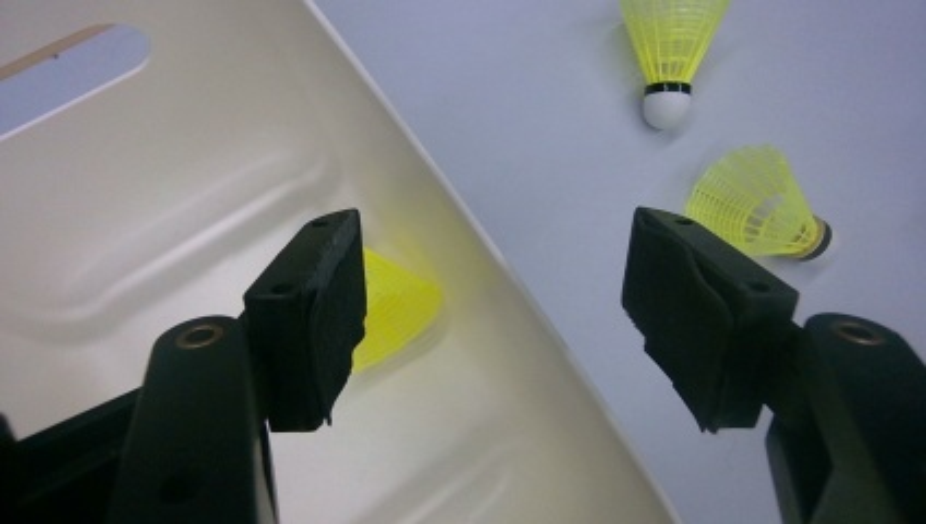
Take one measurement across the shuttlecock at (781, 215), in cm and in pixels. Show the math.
Real size ~ 7.3 cm
Endpoints: (711, 168), (825, 244)
Size in pixels = sqrt((825 - 711)**2 + (244 - 168)**2) = 137 px
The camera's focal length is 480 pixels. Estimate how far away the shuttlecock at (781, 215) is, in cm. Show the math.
Distance from the camera = focal length * real size / size in pixels = 480 * 7.3 / 137 = 25.6 cm
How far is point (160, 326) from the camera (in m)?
0.248
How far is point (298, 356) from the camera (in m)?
0.076
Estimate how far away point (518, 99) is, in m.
0.296
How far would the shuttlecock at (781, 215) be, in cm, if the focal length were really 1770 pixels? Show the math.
Distance from the camera = focal length * real size / size in pixels = 1770 * 7.3 / 137 = 94.3 cm
